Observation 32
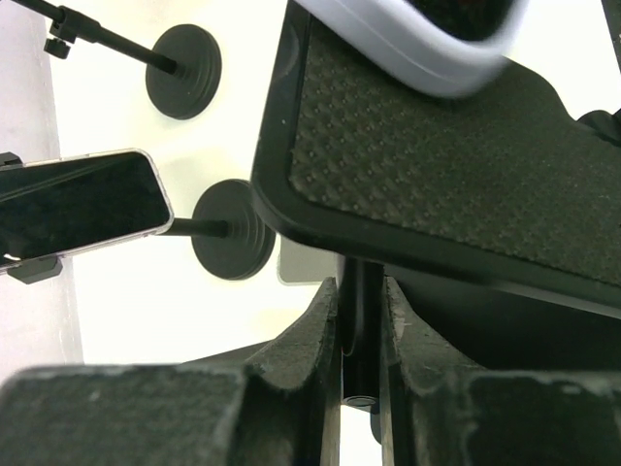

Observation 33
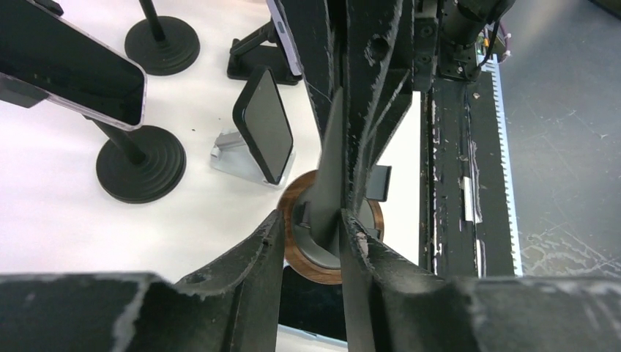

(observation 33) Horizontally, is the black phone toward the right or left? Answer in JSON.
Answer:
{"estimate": "left"}
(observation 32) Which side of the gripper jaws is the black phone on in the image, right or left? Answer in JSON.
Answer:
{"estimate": "left"}
